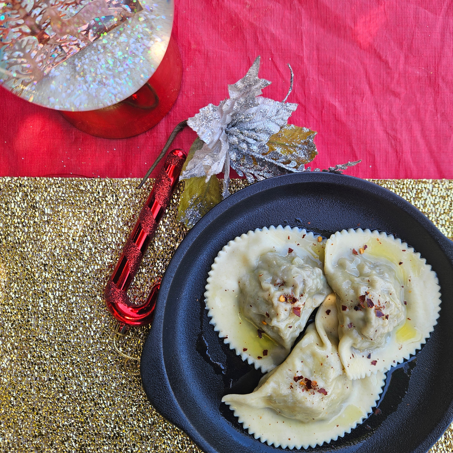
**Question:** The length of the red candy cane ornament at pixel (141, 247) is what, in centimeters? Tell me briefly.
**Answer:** 12.5 cm.

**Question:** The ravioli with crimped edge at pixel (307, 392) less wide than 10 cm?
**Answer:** Yes.

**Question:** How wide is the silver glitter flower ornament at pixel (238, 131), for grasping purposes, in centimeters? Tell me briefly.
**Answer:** About 6.9 cm.

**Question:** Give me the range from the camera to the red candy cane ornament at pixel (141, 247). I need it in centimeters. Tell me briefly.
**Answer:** 31.0 cm, roughly.

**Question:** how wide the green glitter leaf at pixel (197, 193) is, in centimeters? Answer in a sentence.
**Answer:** It measures about 2.5 cm.

